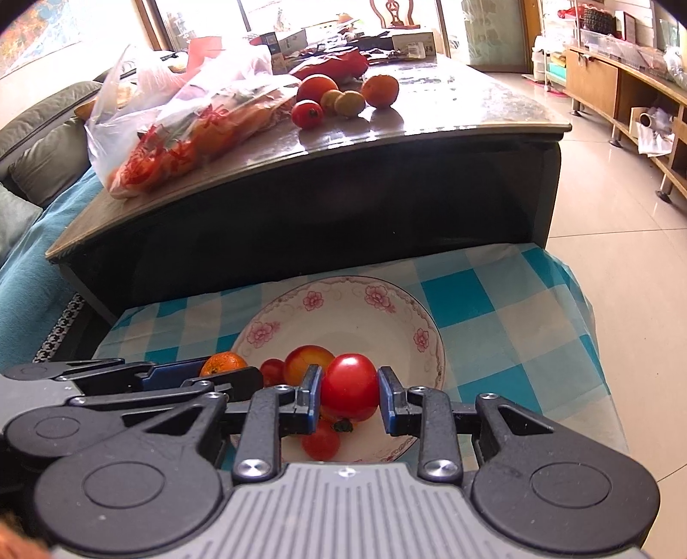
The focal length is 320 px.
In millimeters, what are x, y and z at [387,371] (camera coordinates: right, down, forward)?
(17, 30, 130)

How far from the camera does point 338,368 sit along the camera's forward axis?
13.4cm

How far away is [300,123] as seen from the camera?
0.26m

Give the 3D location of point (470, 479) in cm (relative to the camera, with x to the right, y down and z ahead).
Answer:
(2.5, 3.7, 5.5)

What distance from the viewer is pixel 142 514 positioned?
0.04 m

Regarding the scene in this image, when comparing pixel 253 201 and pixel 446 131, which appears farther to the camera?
pixel 253 201

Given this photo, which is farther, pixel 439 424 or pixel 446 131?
pixel 446 131

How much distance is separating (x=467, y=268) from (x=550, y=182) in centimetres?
12.1

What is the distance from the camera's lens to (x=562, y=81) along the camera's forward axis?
1192 millimetres

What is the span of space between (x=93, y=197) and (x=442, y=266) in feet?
2.07

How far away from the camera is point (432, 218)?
0.938 feet

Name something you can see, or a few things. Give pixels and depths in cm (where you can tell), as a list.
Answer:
- tiled floor [622,241]
- red tomato [351,385]: 12.9 cm
- dark coffee table [344,194]: 26.8 cm
- mandarin [221,360]: 18.5 cm
- sofa [39,163]

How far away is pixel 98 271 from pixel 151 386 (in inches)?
12.54

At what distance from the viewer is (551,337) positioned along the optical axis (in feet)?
0.73

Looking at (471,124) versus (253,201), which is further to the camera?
(253,201)

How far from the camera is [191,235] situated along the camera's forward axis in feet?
0.99

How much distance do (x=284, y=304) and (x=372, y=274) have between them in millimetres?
94

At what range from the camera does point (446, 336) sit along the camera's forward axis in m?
0.26
